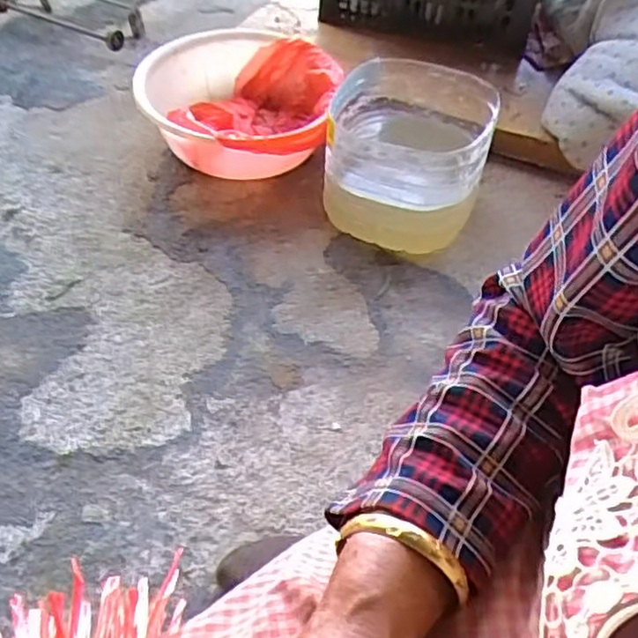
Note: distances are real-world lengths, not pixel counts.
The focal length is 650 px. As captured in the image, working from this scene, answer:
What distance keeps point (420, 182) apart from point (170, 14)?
0.947 m

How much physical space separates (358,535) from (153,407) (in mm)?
610

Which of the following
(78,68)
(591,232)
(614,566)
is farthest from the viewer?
(78,68)

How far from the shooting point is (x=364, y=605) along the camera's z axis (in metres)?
0.259

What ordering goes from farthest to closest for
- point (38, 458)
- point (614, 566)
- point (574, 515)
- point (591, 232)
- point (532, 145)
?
point (532, 145) → point (38, 458) → point (591, 232) → point (574, 515) → point (614, 566)

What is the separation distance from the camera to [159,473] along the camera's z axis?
792 millimetres

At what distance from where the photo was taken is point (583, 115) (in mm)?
1072

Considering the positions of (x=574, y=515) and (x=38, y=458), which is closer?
(x=574, y=515)

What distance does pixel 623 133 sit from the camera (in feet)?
0.955

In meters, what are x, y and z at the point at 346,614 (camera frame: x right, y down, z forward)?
(0.011, 0.117, 0.258)

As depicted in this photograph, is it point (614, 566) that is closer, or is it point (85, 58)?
point (614, 566)

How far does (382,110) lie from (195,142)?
0.316 metres

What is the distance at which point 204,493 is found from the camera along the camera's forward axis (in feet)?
2.561

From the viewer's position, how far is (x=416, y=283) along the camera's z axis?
1001 millimetres

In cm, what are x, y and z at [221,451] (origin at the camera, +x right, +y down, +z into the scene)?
(-12.2, 16.7, 81.7)

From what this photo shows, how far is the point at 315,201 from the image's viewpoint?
1140 millimetres

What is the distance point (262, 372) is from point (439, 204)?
0.366 meters

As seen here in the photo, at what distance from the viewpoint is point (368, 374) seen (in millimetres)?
908

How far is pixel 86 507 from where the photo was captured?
76.1 cm

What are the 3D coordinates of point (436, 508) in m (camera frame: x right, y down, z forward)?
(0.053, 0.086, 0.295)

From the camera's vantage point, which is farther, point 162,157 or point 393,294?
point 162,157

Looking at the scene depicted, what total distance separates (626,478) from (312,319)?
72.8 centimetres

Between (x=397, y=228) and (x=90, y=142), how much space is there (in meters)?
0.611
